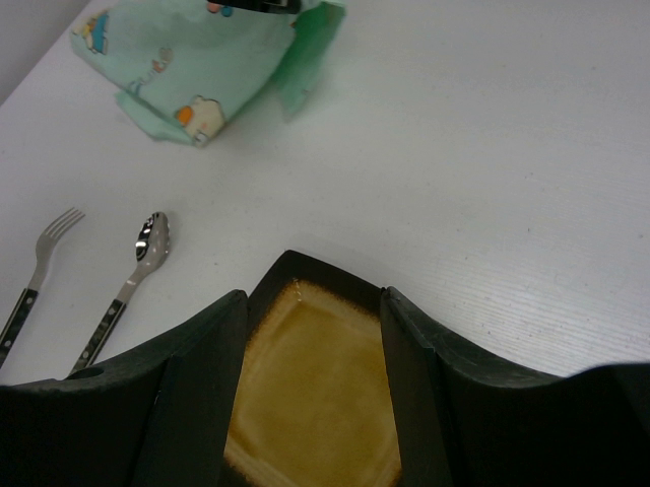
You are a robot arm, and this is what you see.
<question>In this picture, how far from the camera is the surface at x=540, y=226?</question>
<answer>Roughly 35.1 centimetres from the viewpoint.</answer>
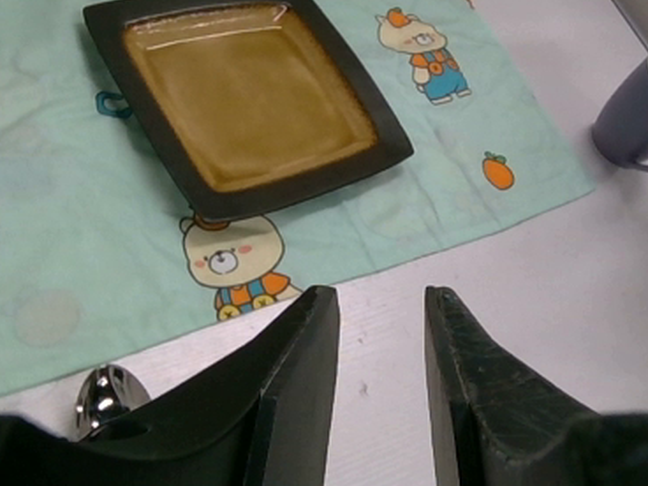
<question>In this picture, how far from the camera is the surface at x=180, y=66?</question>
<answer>Roughly 52.9 centimetres from the viewpoint.</answer>
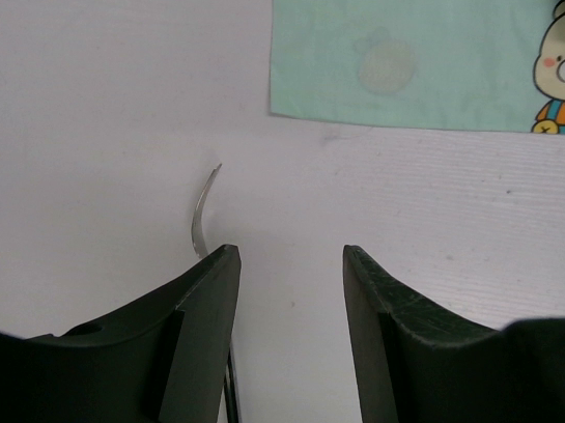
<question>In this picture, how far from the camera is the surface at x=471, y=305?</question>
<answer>Roughly 26.9 centimetres from the viewpoint.</answer>
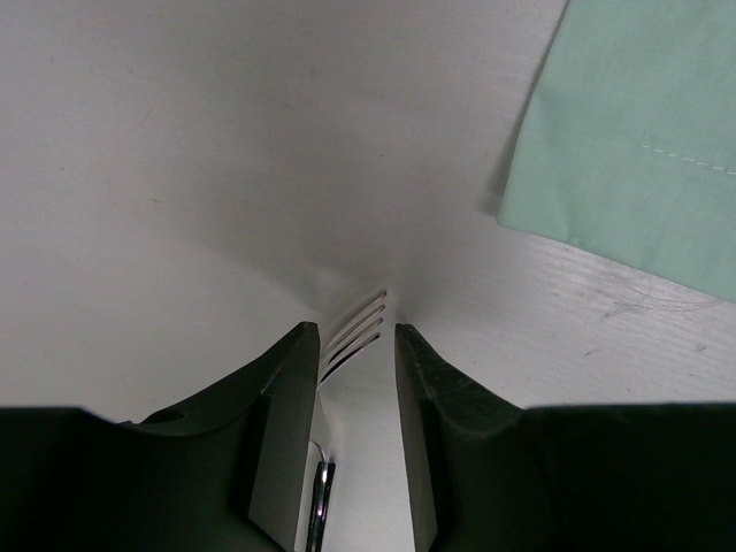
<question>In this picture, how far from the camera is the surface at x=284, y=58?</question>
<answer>Roughly 11.5 centimetres from the viewpoint.</answer>
